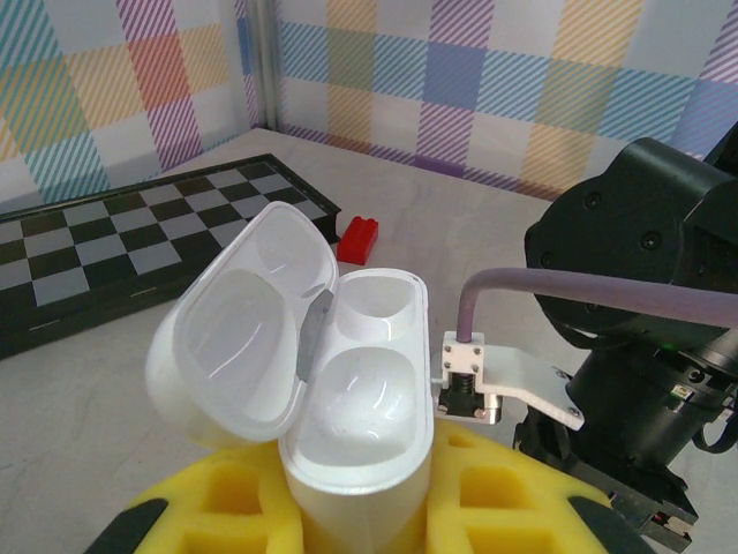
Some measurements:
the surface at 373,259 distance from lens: 50.7 centimeters
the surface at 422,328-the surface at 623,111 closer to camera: the surface at 422,328
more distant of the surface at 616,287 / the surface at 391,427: the surface at 616,287
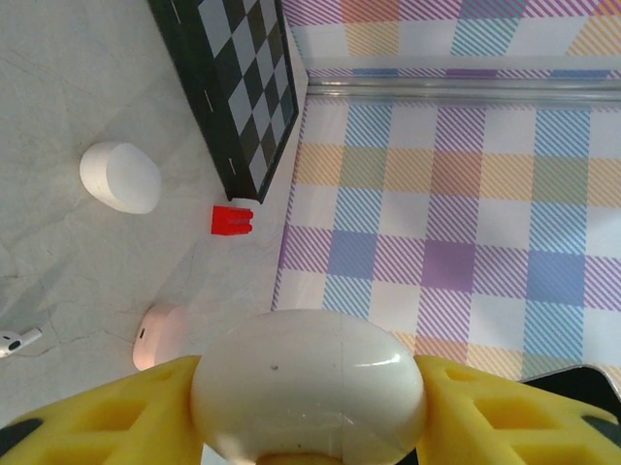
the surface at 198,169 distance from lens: 38.2 centimeters
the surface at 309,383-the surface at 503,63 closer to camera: the surface at 309,383
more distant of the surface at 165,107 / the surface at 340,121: the surface at 340,121
